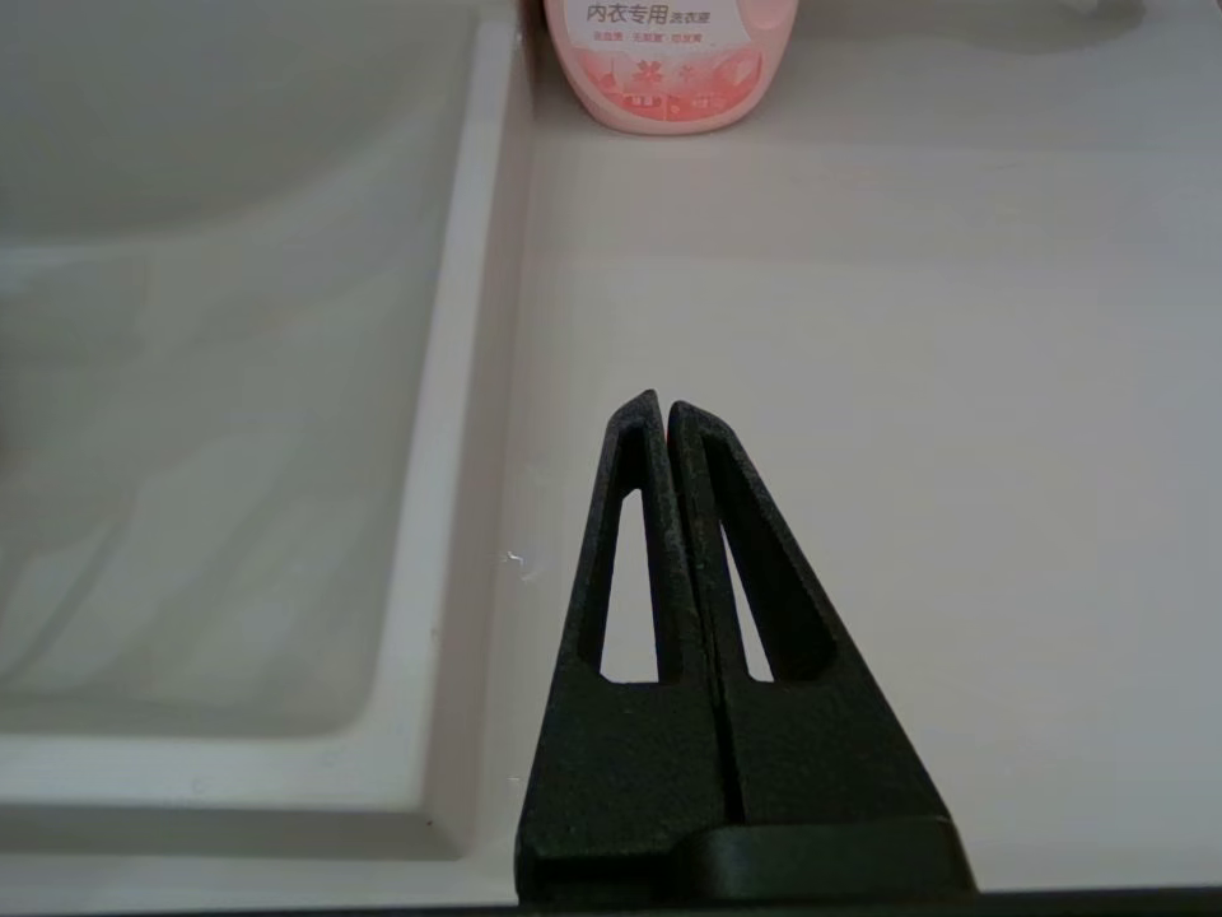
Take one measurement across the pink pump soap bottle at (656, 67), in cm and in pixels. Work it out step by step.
True size ≈ 9.5 cm
Endpoints: (563, 67), (777, 67)
Apparent size = 777 − 563 = 214 px
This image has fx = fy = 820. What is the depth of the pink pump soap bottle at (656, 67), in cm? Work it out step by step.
Distance = focal length × true size ÷ apparent size = 820 × 9.5 ÷ 214 = 36.4 cm
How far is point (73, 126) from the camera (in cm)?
38.9
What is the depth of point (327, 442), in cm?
33.0
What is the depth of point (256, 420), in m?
0.354
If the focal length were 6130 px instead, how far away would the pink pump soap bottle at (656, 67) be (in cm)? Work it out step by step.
Distance = focal length × true size ÷ apparent size = 6130 × 9.5 ÷ 214 = 272.1 cm
